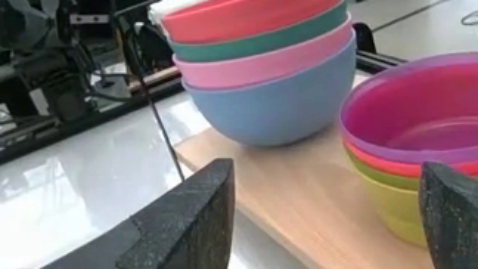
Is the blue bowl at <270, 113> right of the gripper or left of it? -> Left.
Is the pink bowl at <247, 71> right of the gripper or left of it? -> Left.
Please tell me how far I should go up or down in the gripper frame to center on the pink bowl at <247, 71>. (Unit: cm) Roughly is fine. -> Down 5 cm.
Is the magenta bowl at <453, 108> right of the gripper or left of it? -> Right.
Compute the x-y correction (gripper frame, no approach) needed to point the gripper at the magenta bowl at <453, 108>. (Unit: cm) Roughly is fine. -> Right 10 cm and down 6 cm.
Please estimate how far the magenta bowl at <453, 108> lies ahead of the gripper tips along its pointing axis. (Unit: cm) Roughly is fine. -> Approximately 19 cm.
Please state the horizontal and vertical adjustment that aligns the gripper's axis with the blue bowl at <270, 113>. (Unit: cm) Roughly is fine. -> Left 2 cm and down 8 cm.
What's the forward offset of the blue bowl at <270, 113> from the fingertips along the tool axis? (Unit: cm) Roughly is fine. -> Approximately 23 cm.
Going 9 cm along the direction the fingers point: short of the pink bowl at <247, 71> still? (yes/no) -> Yes.
